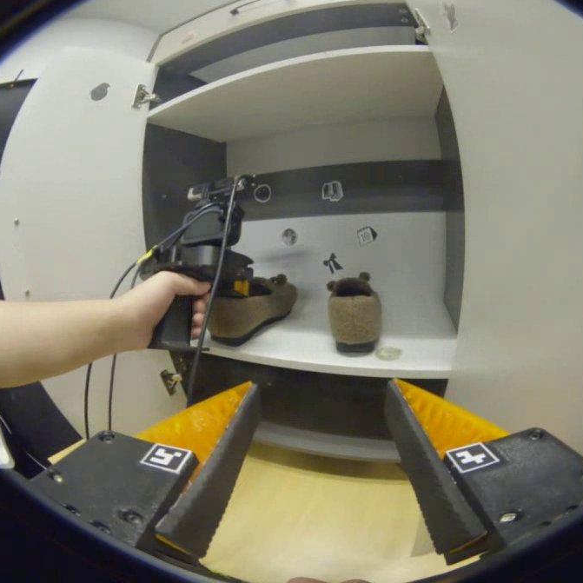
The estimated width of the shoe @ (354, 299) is 67 mm.
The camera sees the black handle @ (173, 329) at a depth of 277 mm.
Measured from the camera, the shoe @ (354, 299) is 351 mm away.
